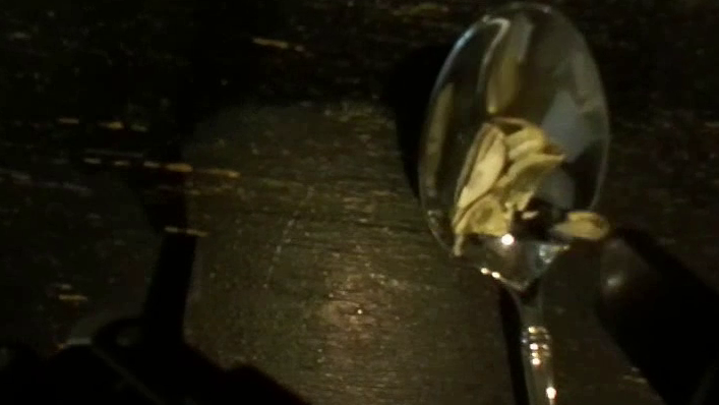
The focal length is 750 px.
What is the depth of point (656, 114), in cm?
17.6
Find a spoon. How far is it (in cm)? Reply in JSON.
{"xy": [518, 121], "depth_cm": 14.4}
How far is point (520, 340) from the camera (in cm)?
19.2
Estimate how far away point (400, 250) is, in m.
0.18
